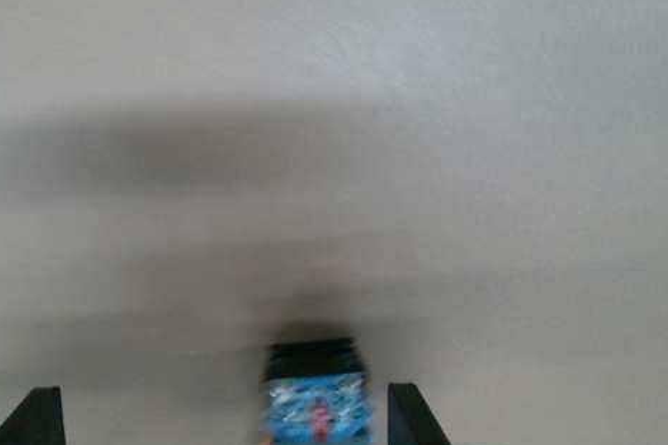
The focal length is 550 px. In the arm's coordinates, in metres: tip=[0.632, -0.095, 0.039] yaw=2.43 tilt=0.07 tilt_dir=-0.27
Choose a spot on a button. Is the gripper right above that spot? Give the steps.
Button: at (317, 434)
Going straight down, the gripper lands at: (239, 333)
Offset right in the picture ≈ 0.028 m
Offset up in the picture ≈ -0.025 m
Picture right, in the arm's axes = (cos(yaw), sin(yaw)) = (cos(2.43), sin(2.43)) = (-0.757, 0.653)
Picture up, in the arm's axes = (-sin(yaw), cos(yaw)) = (-0.653, -0.757)
Move = offset right × picture right + offset up × picture up = 0.028 × (-0.757, 0.653) + (-0.025) × (-0.653, -0.757) = (-0.005, 0.037) m
Goal = tip + move = (0.632, -0.095) + (-0.005, 0.037) = (0.627, -0.058) m
Length of the move = √((-0.005)² + 0.037²) = 0.037 m
Lined up (within 0.02 m)? 0.037 ≥ 0.02, so no
